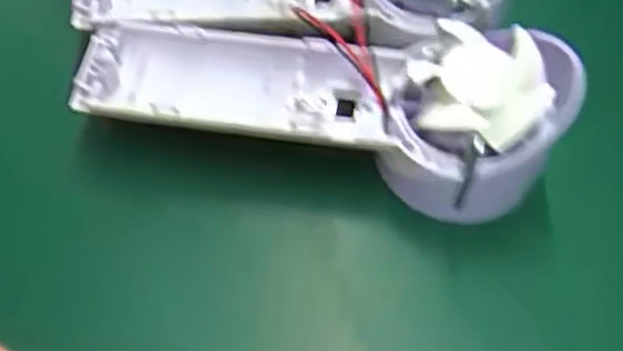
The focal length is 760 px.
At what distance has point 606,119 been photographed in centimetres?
66.5

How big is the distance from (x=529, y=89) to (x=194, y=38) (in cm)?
12.5

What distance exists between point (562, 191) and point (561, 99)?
0.517 m

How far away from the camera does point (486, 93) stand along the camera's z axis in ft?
0.844

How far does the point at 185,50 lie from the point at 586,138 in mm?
496

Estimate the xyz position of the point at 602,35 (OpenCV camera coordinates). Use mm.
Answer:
(220, -105, 583)

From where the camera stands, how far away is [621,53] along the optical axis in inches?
23.51

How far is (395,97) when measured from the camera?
0.938 feet

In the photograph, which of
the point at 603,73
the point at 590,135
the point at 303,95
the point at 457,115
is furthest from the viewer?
the point at 590,135

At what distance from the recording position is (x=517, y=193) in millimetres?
273

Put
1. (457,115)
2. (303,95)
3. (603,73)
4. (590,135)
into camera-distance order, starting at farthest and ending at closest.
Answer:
(590,135), (603,73), (303,95), (457,115)

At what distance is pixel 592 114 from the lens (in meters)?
0.667

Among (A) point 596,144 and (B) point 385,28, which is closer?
(B) point 385,28

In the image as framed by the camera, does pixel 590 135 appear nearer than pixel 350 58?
No

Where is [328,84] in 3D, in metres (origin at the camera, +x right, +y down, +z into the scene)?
(0.007, -0.035, 0.293)

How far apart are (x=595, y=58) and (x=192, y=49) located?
0.412 meters

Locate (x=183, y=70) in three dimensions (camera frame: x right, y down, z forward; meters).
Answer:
(-0.050, -0.041, 0.298)

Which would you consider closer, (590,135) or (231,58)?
(231,58)

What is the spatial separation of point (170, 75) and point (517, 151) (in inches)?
5.32

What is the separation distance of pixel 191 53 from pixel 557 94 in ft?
0.449

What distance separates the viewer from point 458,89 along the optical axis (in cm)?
26.2

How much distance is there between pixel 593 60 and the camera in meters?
0.605

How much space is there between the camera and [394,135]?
0.272m
